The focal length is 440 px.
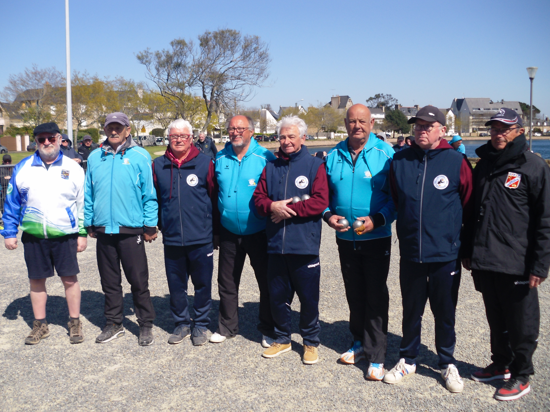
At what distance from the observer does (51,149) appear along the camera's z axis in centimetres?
430

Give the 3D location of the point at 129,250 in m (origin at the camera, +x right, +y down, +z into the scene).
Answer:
(-1.46, 0.45, 4.38)

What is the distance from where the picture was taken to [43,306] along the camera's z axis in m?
4.52

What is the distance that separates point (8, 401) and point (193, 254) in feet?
6.29

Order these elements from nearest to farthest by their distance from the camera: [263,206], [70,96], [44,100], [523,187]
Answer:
[523,187]
[263,206]
[70,96]
[44,100]

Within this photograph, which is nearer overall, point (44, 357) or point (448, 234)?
point (448, 234)

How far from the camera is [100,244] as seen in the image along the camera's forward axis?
441 cm

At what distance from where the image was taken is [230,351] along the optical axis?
13.9 ft

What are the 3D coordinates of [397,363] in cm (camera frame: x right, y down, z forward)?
(104, 134, 373)

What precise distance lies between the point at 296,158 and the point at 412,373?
212 cm

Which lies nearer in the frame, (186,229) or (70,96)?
(186,229)

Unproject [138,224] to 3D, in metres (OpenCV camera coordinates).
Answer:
(-1.35, 0.19, 4.37)

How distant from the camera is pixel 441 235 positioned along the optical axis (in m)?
3.42

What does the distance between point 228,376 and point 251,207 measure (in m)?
1.55

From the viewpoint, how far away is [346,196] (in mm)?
3867

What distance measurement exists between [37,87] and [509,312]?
139 feet

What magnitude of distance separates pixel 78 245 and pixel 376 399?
3.19 metres

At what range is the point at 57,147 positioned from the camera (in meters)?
4.38

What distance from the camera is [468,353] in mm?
4078

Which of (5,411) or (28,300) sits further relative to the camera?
(28,300)

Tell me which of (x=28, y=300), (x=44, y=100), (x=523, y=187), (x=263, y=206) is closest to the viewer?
(x=523, y=187)

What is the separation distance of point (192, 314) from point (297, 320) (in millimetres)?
1265

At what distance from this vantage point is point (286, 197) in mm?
3967
